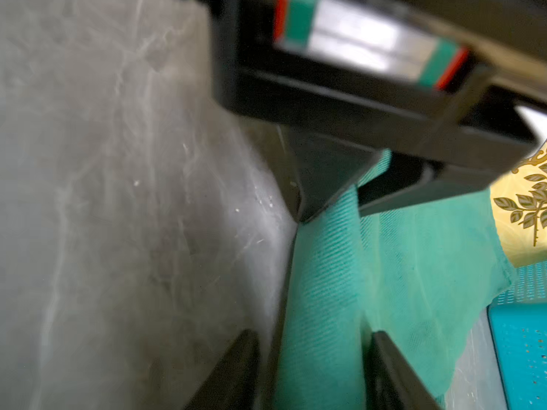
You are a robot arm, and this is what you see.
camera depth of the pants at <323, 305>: 3in
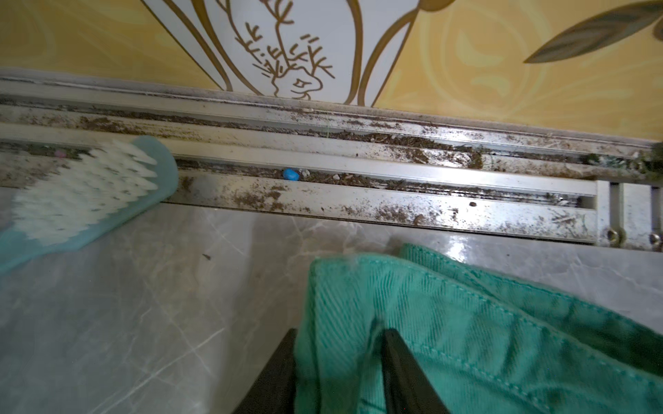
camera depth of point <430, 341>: 4in
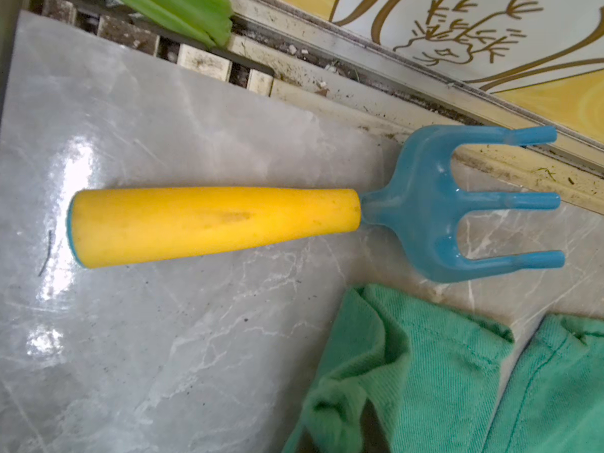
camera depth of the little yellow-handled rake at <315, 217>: 5in
